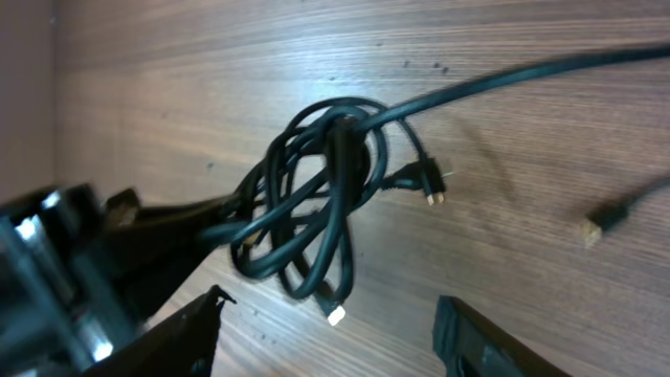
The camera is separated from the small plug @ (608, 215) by 229mm.
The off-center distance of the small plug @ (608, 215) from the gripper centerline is 188mm to the right.
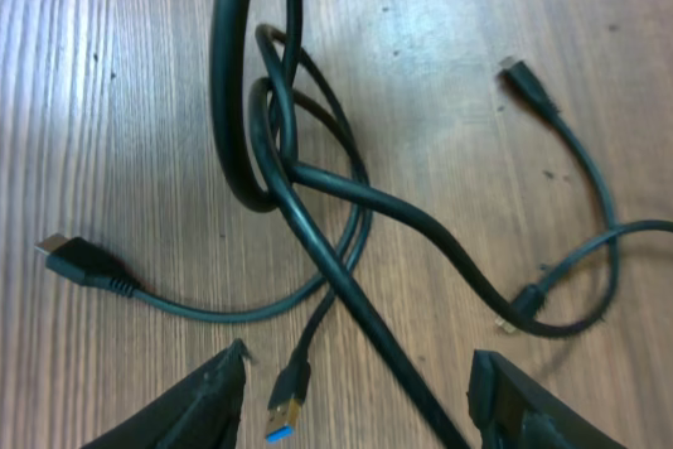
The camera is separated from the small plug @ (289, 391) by 196mm.
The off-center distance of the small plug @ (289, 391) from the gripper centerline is 36mm to the left.
